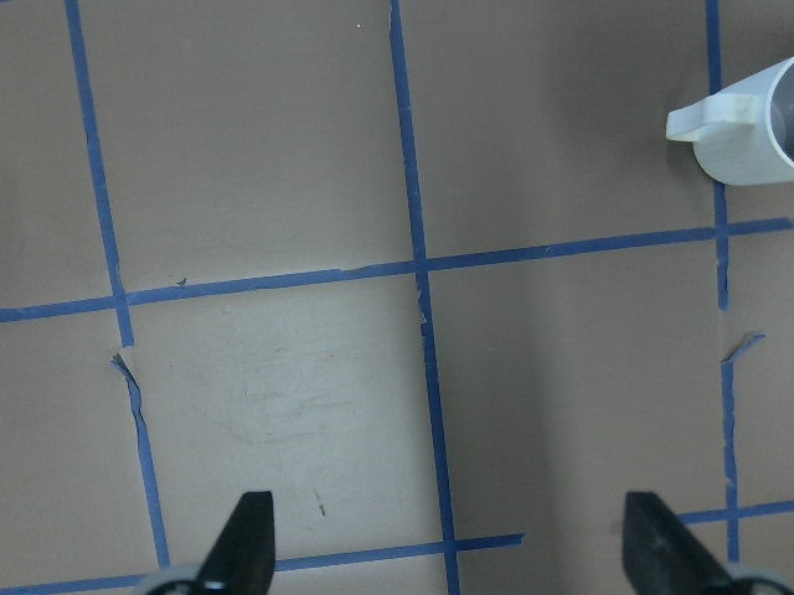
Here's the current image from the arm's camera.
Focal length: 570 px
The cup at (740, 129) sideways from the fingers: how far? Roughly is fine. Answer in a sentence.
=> Compared with the fingertips, the cup at (740, 129) sits off to the side by 207 millimeters to the right.
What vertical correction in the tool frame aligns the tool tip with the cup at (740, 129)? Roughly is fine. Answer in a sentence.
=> In the end effector frame, the vertical misalignment between the approach axis and the cup at (740, 129) is 145 millimeters up.
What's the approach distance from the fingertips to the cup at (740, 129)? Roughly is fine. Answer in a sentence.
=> Counting only the direction the gripper points, the cup at (740, 129) is ahead of the jaw tips by 224 millimeters.
